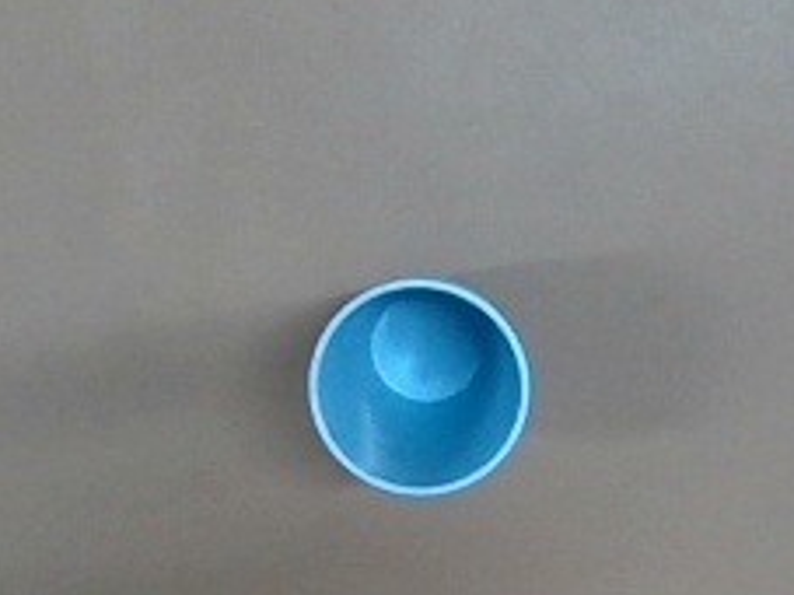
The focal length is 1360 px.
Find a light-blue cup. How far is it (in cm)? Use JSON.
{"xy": [421, 383], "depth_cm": 57.8}
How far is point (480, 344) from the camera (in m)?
0.572
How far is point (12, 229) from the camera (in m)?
0.568
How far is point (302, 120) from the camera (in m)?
0.564
